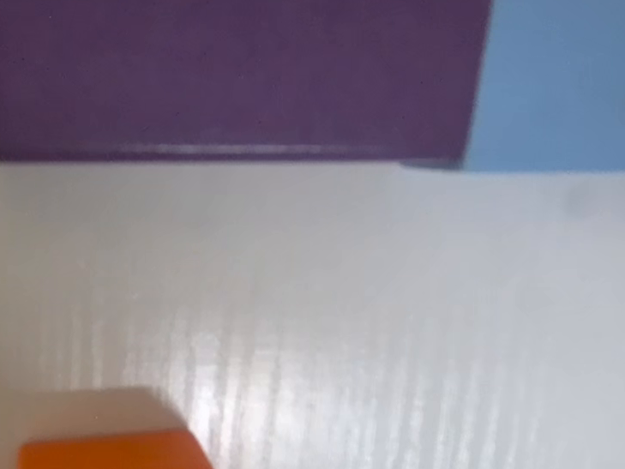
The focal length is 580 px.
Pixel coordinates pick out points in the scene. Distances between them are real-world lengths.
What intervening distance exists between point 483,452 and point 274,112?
7.4cm

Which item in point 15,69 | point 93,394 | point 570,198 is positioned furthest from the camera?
point 570,198

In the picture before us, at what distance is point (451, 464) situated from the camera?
4.40 inches

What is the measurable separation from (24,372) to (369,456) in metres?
0.06

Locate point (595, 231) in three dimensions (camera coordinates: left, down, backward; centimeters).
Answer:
(-4.2, 0.1, -11.3)

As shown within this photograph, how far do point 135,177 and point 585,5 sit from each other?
0.06m

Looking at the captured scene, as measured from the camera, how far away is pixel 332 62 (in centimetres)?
7.4

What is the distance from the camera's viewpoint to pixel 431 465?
4.33 inches

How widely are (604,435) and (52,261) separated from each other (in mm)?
106

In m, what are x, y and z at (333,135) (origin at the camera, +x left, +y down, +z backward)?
(-0.002, -0.011, -0.076)

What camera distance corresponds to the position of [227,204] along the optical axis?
0.08 metres

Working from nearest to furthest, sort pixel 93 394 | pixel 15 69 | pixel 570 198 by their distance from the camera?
pixel 15 69 → pixel 93 394 → pixel 570 198

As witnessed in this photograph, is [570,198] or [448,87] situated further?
[570,198]

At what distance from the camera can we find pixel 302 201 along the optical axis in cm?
8.8

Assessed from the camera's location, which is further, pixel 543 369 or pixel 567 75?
pixel 543 369

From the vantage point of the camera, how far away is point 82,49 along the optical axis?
61 mm

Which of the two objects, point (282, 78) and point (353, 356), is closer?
point (282, 78)

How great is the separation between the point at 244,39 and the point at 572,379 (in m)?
0.08

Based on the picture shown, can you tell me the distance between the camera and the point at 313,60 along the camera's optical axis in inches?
2.89

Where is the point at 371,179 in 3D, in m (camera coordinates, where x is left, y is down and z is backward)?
(-0.007, -0.007, -0.093)

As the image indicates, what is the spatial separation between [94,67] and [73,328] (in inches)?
1.36

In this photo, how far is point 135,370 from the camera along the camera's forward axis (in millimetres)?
82

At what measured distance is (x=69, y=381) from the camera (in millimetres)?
78
